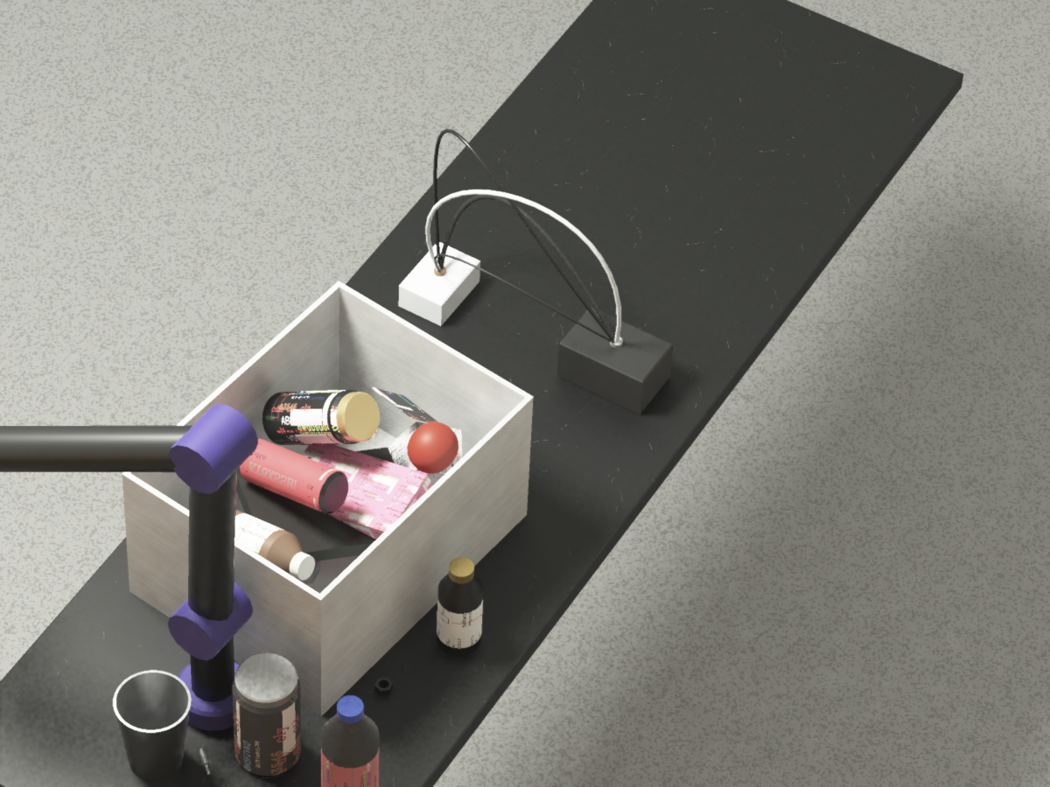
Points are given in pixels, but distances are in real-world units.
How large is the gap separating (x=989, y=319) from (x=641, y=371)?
4.888ft

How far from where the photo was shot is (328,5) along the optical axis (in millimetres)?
6729

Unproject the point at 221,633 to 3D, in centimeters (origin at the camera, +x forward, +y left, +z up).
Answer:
(448.8, 34.7, -27.5)

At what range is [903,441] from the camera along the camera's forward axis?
20.056 ft

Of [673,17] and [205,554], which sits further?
[673,17]

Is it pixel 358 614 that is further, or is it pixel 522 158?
pixel 522 158

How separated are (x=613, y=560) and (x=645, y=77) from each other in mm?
884

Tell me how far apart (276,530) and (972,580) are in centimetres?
166.6

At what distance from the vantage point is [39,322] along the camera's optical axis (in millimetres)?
6216

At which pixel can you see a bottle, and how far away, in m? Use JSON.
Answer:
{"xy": [459, 609], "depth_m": 4.632}

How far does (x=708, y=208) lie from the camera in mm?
5214

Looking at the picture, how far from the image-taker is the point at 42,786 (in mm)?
4551

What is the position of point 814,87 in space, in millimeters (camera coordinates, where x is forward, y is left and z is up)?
(5377, -397, 421)

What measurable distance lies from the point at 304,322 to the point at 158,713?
0.523 m

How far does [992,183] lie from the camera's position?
6.499 metres

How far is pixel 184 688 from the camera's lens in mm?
4514

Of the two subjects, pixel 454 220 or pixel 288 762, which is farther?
pixel 454 220

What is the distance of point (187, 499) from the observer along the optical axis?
15.551 ft
